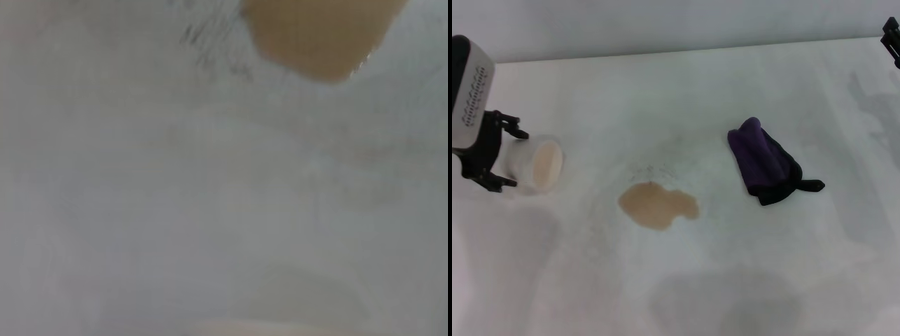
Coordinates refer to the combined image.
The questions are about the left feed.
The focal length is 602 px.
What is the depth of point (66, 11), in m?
0.343
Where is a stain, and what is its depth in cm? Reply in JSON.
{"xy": [328, 5], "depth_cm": 28.7}
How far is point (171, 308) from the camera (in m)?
0.286
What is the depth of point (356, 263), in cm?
26.1
